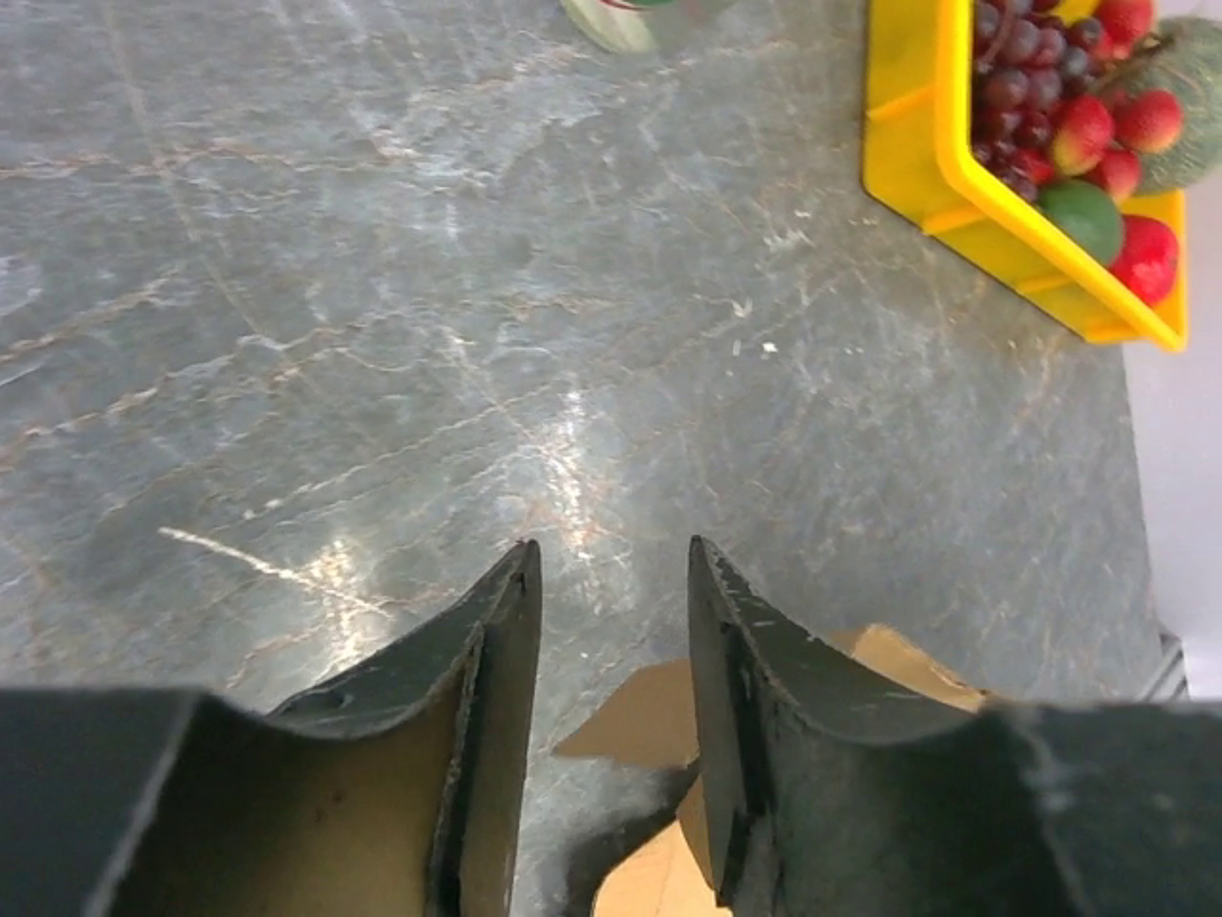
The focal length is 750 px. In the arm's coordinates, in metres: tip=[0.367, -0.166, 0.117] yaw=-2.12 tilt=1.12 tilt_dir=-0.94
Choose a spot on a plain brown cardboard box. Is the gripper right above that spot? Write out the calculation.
Plain brown cardboard box: pixel (659, 879)
Where the gripper would land: (403, 554)
Offset right in the image ≈ 0.099 m
Offset up in the image ≈ -0.122 m
Image right, in the arm's axes = (cos(yaw), sin(yaw)) = (cos(-2.12), sin(-2.12)) = (-0.522, -0.853)
Image up, in the arm's axes = (-sin(yaw), cos(yaw)) = (0.853, -0.522)
Move = offset right × image right + offset up × image up = 0.099 × (-0.522, -0.853) + (-0.122) × (0.853, -0.522) = (-0.156, -0.021) m
New position = tip + move = (0.367, -0.166) + (-0.156, -0.021) = (0.211, -0.187) m
Length of the move = √((-0.156)² + (-0.021)²) = 0.157 m
Lined up (within 0.02 m)? 0.157 ≥ 0.02, so no
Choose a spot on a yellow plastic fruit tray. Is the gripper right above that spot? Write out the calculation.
Yellow plastic fruit tray: pixel (923, 172)
Where the gripper would land: (403, 554)
Offset right in the image ≈ 0.253 m
Offset up in the image ≈ 0.189 m
Image right, in the arm's axes = (cos(yaw), sin(yaw)) = (cos(-2.12), sin(-2.12)) = (-0.522, -0.853)
Image up, in the arm's axes = (-sin(yaw), cos(yaw)) = (0.853, -0.522)
Move = offset right × image right + offset up × image up = 0.253 × (-0.522, -0.853) + 0.189 × (0.853, -0.522) = (0.029, -0.314) m
New position = tip + move = (0.367, -0.166) + (0.029, -0.314) = (0.396, -0.480) m
Length of the move = √(0.029² + (-0.314)²) = 0.315 m
Lined up (within 0.02 m)? 0.315 ≥ 0.02, so no
